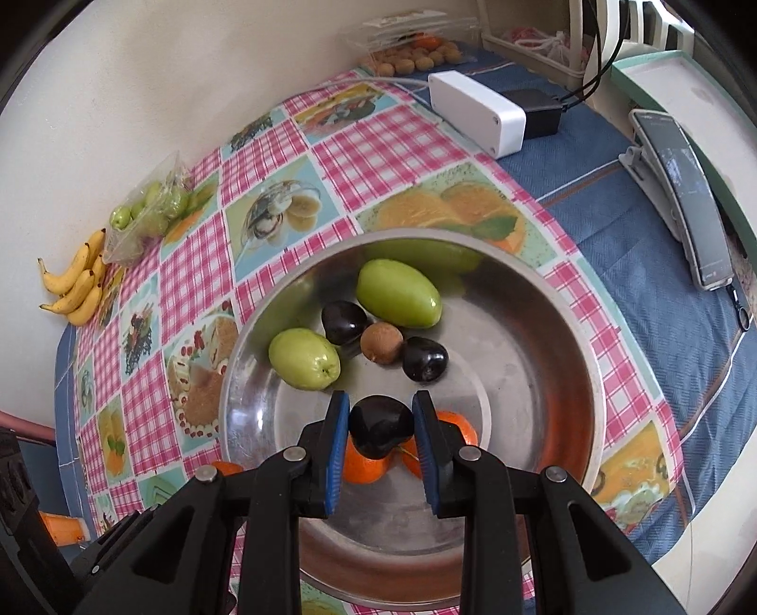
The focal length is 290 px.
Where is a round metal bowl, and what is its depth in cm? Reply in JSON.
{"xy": [544, 360], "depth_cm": 14.6}
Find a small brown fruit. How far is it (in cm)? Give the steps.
Pixel: (381, 342)
Opposite edges: (361, 336), (400, 350)
Apparent size = √((400 - 361)² + (350 - 336)²) = 41 px
Real size ≈ 2.4 cm
Distance = focal length × real size / apparent size = 290 × 2.4 / 41 = 17.0 cm
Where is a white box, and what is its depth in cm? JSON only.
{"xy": [478, 111], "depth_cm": 18.2}
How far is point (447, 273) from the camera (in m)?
0.173
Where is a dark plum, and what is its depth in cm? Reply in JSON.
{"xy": [381, 426], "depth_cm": 10.7}
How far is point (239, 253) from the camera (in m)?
0.254
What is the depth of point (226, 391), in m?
0.173
